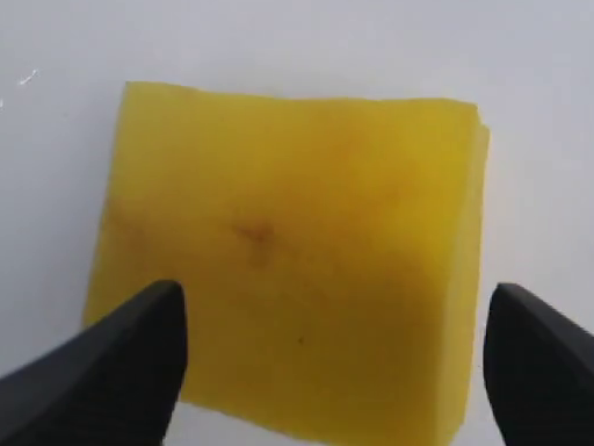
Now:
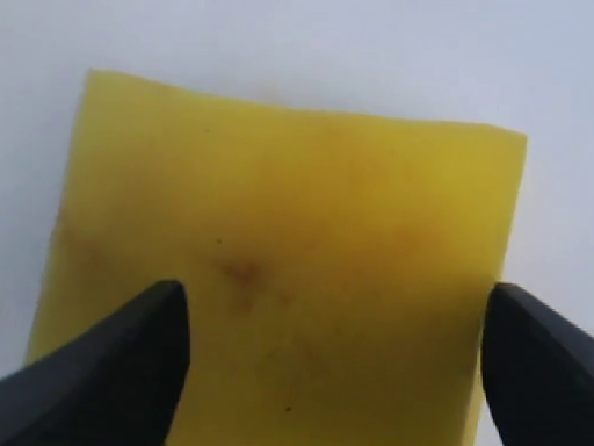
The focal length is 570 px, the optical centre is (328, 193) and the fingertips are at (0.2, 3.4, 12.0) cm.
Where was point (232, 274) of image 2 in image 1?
[248, 236]
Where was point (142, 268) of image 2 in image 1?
[175, 240]
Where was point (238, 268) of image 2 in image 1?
[253, 231]
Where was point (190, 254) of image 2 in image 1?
[215, 224]
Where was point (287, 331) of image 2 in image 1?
[294, 279]
